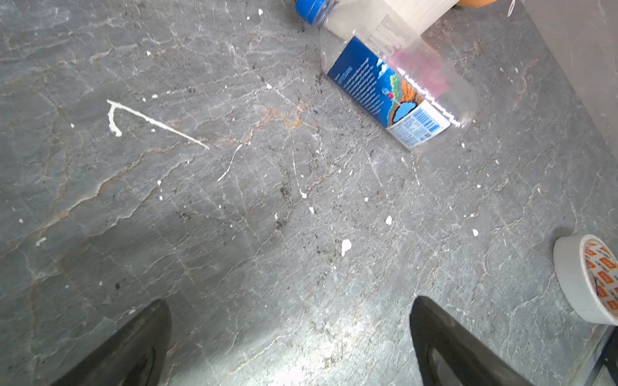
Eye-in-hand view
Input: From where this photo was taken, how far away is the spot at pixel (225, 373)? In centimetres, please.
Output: Roughly 15.3 cm
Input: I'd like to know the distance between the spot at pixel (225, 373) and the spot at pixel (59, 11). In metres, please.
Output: Roughly 0.247 m
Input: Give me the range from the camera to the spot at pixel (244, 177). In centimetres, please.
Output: Roughly 18.4 cm
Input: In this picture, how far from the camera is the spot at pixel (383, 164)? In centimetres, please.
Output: Roughly 24.7 cm
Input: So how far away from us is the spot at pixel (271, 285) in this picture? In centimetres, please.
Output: Roughly 17.5 cm
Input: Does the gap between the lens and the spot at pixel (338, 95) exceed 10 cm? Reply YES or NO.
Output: YES
